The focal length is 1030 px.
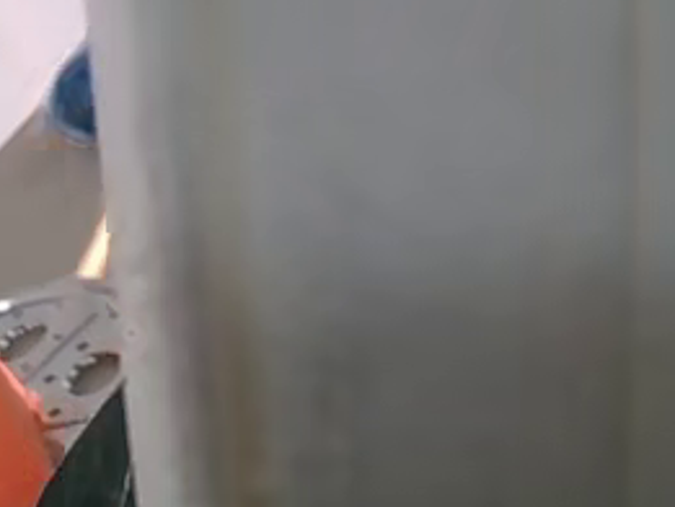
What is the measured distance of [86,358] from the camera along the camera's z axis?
51.9 cm

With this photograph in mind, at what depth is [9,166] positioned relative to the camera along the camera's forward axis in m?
0.75

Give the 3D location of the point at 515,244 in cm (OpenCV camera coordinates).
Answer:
(1.0, -0.1, 5.6)

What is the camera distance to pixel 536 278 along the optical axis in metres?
0.06

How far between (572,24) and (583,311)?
0.02 metres

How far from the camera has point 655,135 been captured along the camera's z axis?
0.06 metres

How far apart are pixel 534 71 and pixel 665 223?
1.1 cm

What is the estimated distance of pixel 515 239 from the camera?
56 mm

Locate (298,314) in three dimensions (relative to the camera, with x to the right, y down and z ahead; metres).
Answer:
(-0.002, 0.003, 0.058)

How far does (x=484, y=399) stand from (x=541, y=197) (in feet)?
0.04

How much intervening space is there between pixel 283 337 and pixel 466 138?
0.60 inches

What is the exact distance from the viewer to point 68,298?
22.21 inches

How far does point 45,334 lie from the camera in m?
0.55

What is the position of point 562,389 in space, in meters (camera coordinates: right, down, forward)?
(0.013, 0.008, 0.057)

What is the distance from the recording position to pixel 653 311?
5.7 cm

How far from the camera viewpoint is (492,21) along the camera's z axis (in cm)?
5.5
